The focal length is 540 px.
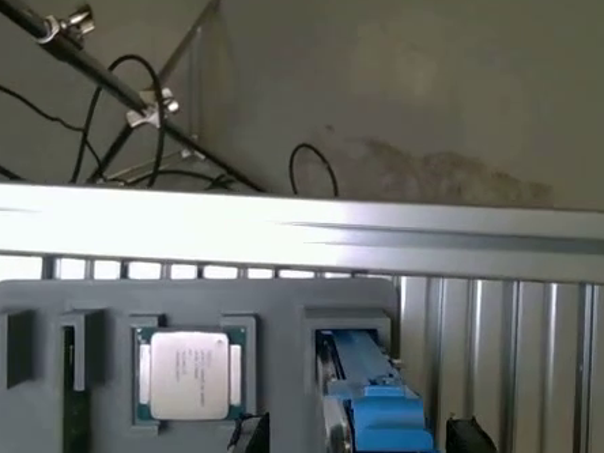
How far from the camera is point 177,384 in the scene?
0.259 meters

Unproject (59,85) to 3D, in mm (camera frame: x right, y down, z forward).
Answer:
(-518, -302, 1148)

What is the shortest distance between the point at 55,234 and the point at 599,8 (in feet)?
4.182

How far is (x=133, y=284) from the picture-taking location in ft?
0.907

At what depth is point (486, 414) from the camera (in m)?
0.276

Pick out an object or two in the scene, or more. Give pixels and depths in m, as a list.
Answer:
- plain pale wall (491, 57): 1.152 m
- disk (385, 440): 0.123 m
- small square silver CPU chip (191, 374): 0.260 m

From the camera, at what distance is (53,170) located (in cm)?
113.3

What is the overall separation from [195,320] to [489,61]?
1071 millimetres

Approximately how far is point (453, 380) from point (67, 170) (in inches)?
41.24

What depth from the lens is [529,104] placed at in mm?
1145

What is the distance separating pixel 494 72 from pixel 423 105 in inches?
6.81

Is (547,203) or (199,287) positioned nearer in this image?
(199,287)

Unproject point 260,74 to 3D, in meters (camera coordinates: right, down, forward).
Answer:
(-0.088, -0.325, 1.143)

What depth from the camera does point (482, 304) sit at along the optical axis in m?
0.279

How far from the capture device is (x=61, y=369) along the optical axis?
0.249 metres

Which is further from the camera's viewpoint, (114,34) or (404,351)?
(114,34)

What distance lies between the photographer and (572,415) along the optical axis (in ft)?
0.906
